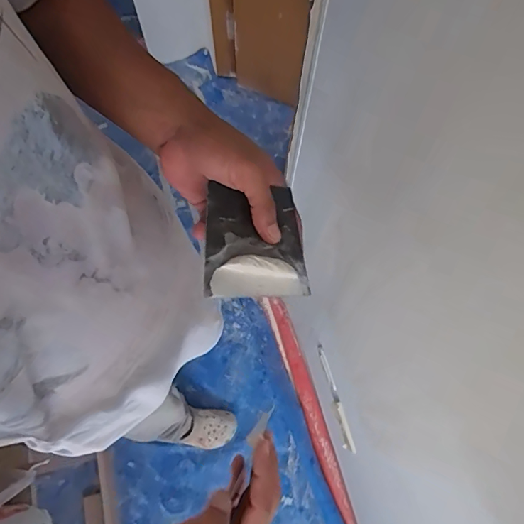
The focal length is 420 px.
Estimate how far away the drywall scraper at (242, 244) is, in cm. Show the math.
Opposite edges: (272, 186), (272, 297)
True size ≈ 9.3 cm
Apparent size = 297 - 186 = 111 px
Distance = focal length × true size / apparent size = 420 × 9.3 / 111 = 35.2 cm
